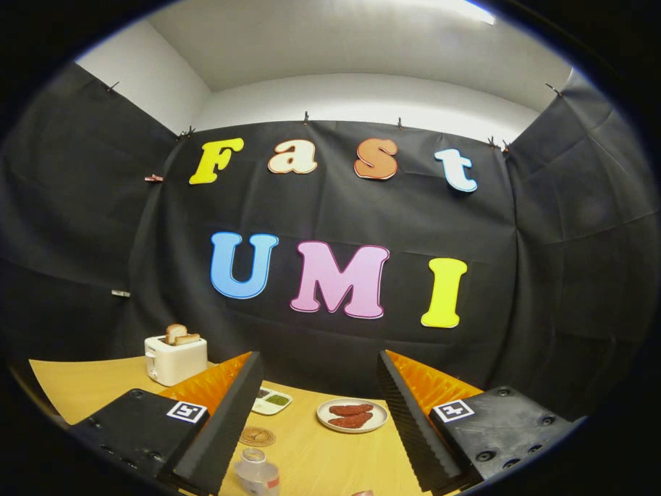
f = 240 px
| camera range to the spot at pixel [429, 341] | 741 millimeters |
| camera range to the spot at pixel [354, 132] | 1032 millimeters |
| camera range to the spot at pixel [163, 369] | 471 millimeters |
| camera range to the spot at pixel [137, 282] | 937 millimeters |
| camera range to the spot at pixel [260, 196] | 988 millimeters |
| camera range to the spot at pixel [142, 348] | 844 millimeters |
